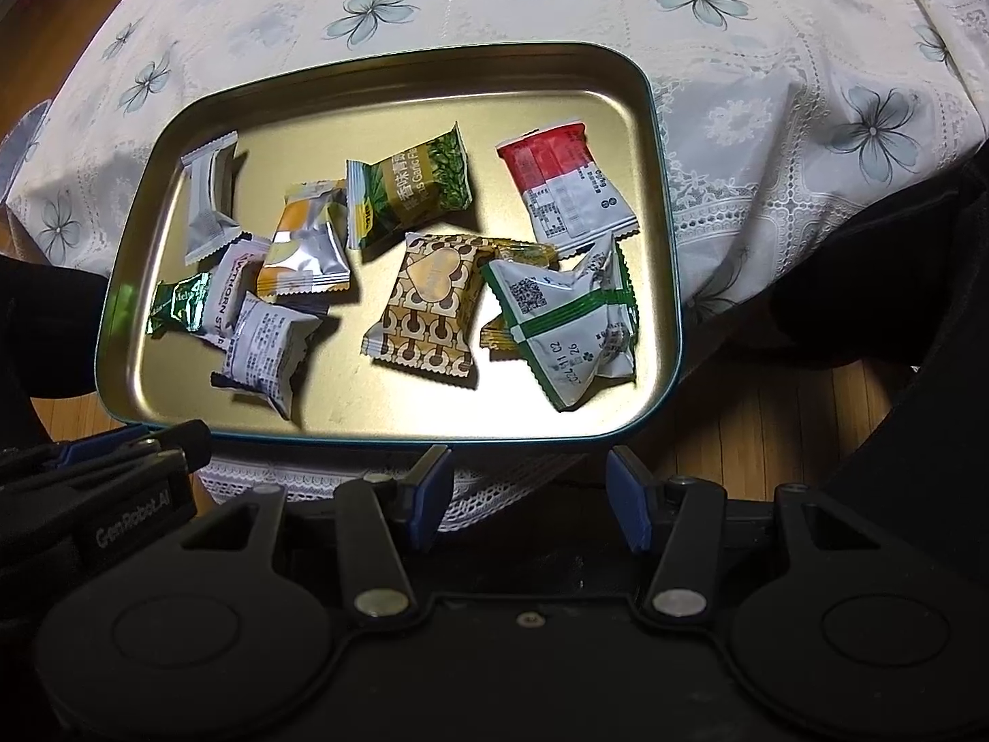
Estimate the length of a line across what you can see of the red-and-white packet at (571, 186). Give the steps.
True size ≈ 4.0 cm
Opposite edges: (526, 207), (602, 172)
Size in pixels = √((602 − 526)² + (207 − 172)²) = 84 px
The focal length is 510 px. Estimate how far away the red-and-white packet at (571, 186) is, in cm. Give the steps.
Distance = focal length × true size ÷ size in pixels = 510 × 4.0 ÷ 84 = 24.3 cm
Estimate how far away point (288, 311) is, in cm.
21.6
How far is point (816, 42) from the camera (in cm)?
25.6
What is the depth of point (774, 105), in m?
0.242
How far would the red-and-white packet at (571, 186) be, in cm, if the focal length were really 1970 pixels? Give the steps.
Distance = focal length × true size ÷ size in pixels = 1970 × 4.0 ÷ 84 = 93.8 cm
